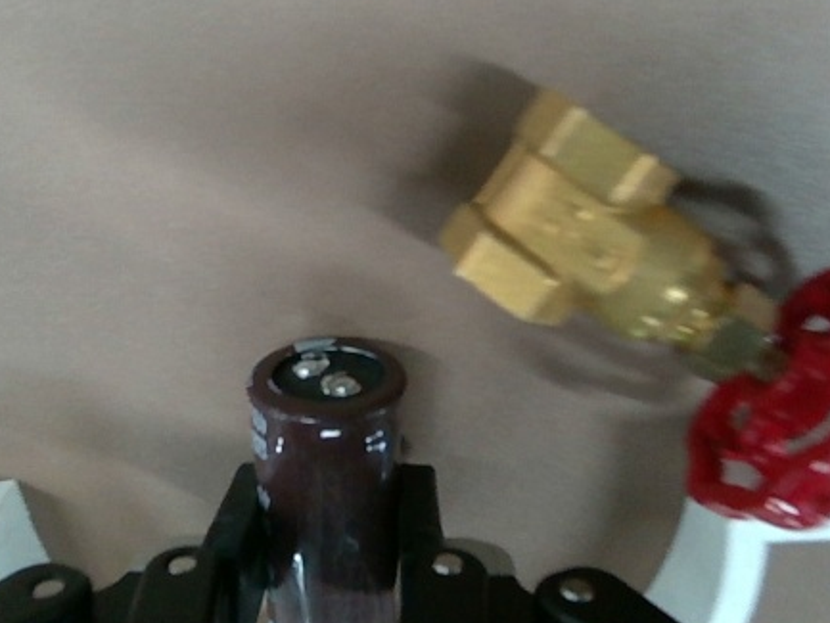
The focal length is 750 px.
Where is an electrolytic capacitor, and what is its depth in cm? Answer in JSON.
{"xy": [324, 493], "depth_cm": 13.2}
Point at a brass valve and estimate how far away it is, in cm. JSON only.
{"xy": [681, 321], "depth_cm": 12.2}
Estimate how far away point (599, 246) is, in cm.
12.1
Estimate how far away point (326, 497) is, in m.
0.132
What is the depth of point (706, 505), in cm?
12.6
